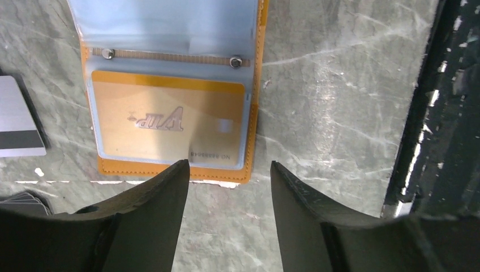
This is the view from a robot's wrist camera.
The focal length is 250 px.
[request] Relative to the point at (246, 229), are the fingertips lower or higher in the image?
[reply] The fingertips are higher in the image.
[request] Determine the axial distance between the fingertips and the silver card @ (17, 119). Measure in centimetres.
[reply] About 2.5 cm, forward only.
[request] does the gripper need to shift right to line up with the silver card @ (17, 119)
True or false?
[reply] False.
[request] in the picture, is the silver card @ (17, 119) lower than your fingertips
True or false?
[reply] False.
